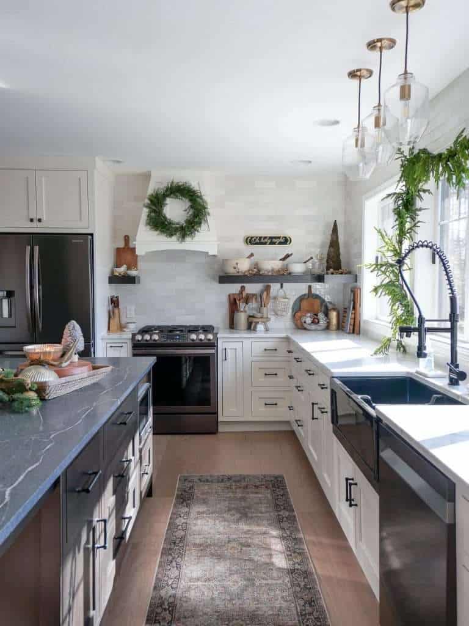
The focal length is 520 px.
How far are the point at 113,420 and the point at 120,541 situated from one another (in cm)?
58

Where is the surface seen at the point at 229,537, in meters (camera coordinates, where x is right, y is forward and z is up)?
(-0.03, 2.91, -1.26)

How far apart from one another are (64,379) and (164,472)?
1.81 metres

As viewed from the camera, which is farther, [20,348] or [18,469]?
[20,348]

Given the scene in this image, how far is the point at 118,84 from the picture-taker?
2.97m

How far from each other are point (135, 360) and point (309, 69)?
1.96m

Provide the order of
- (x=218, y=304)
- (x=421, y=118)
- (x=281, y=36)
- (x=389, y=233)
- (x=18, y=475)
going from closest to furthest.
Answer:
(x=18, y=475)
(x=421, y=118)
(x=281, y=36)
(x=389, y=233)
(x=218, y=304)

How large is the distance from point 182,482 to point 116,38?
281 centimetres

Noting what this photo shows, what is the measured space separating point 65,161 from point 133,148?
70 centimetres

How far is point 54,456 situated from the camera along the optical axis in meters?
1.51

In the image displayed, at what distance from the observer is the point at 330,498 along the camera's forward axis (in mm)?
3098

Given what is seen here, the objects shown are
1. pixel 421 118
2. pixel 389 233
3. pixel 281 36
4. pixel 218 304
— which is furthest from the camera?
pixel 218 304

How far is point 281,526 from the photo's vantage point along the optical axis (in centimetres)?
302

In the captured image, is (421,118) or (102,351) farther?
(102,351)

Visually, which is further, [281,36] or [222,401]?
[222,401]

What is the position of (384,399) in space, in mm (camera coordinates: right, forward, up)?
(849, 2926, -489)

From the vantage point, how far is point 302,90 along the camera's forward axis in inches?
122

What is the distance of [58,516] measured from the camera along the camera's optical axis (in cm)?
149

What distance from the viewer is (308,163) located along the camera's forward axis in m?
4.87

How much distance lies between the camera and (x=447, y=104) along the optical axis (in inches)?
119

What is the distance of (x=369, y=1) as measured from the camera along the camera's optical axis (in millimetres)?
2104

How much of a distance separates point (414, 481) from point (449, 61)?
7.26 feet

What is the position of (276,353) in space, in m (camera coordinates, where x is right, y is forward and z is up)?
(0.40, 4.92, -0.39)
